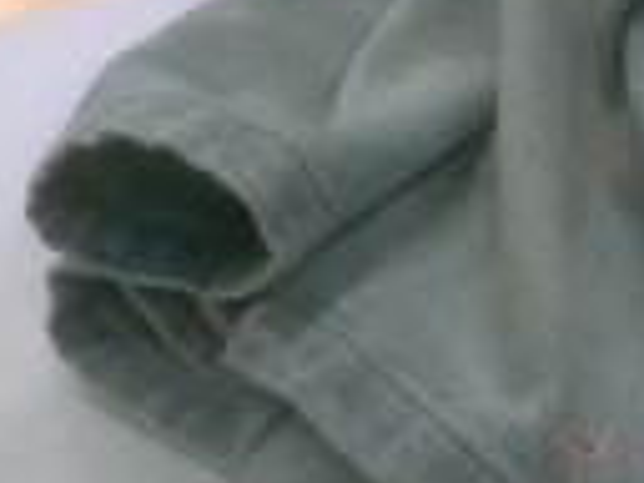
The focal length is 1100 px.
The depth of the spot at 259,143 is 20.3 cm.
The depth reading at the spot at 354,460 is 18.8 cm.
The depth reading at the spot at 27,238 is 31.1 cm.
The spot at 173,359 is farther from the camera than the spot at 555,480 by 6.8 cm.
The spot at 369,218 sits 22.6 cm from the camera.
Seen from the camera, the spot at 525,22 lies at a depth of 23.4 cm.
